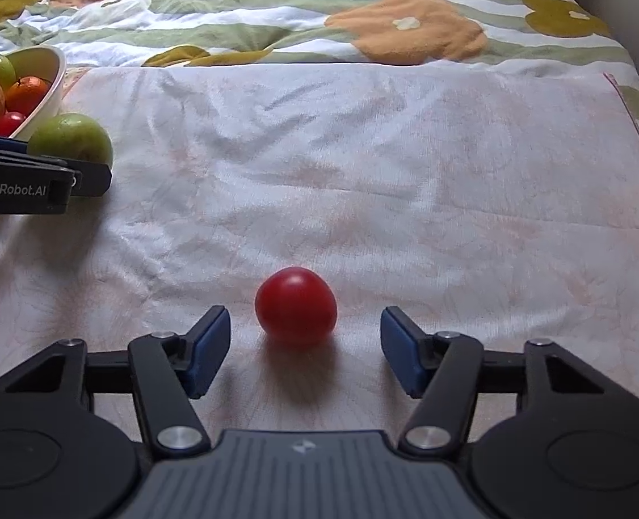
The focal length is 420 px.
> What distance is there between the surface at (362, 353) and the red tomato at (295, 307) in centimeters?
3.7 centimetres
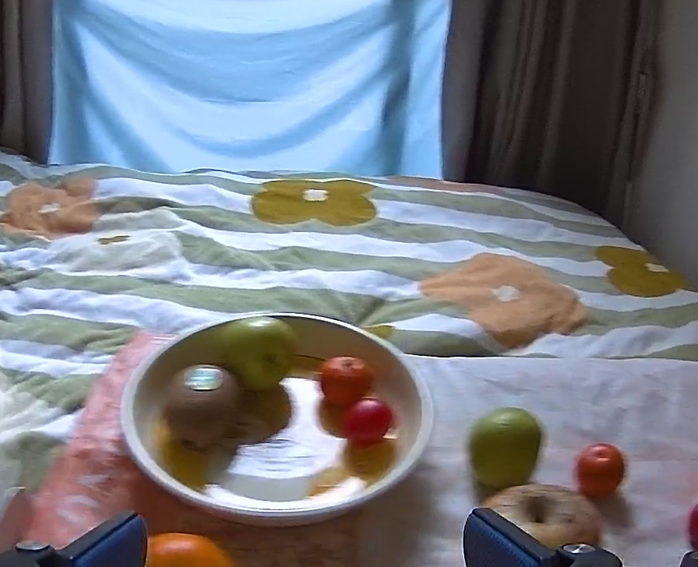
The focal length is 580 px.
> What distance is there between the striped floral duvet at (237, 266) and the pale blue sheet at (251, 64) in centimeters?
81.7 centimetres
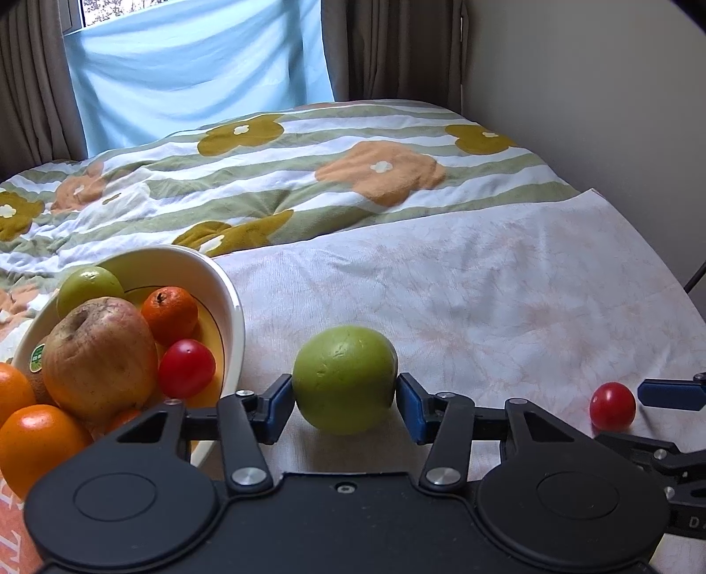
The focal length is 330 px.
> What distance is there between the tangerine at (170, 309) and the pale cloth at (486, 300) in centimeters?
20.5 centimetres
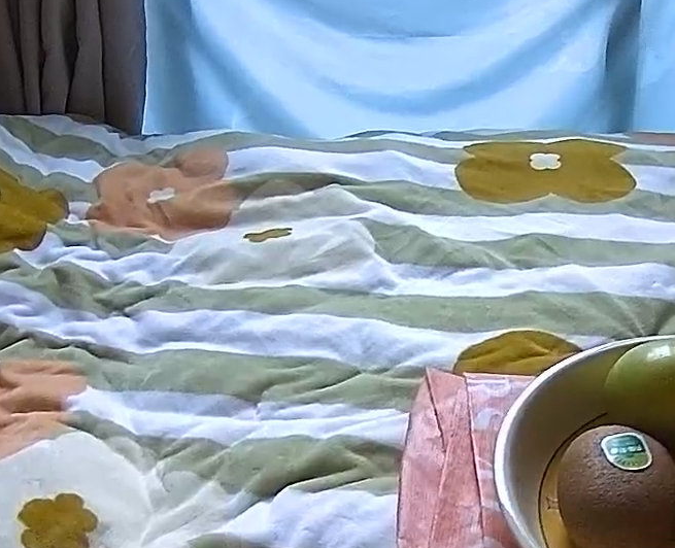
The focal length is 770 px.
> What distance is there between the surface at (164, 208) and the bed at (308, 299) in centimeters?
37.8 centimetres
